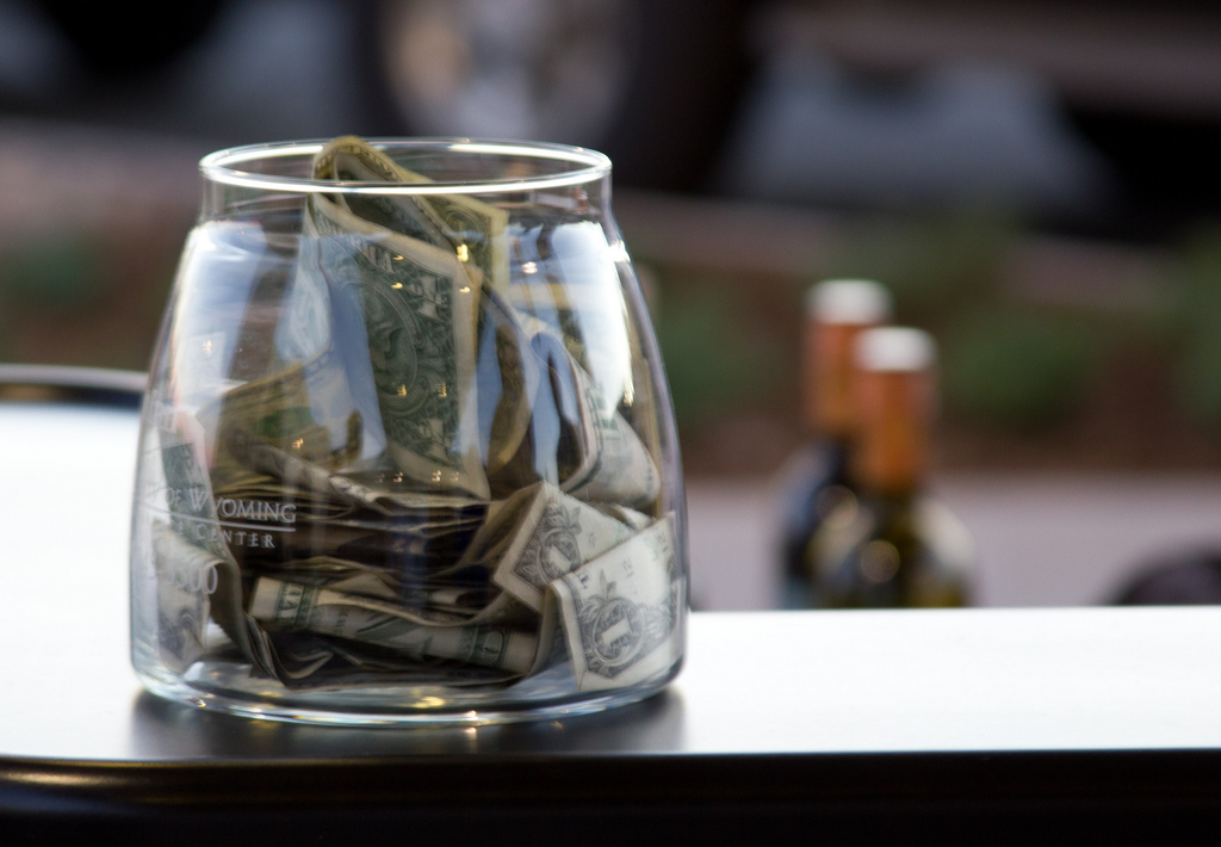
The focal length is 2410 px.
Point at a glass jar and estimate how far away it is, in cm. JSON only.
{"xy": [406, 445], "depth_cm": 76.5}
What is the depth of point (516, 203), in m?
0.799
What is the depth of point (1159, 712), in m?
0.802
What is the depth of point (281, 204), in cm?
80.2
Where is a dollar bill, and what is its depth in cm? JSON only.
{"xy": [410, 342], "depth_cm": 77.3}
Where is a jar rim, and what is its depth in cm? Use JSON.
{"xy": [459, 146], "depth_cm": 88.1}
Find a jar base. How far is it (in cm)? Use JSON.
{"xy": [383, 700], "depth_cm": 78.1}
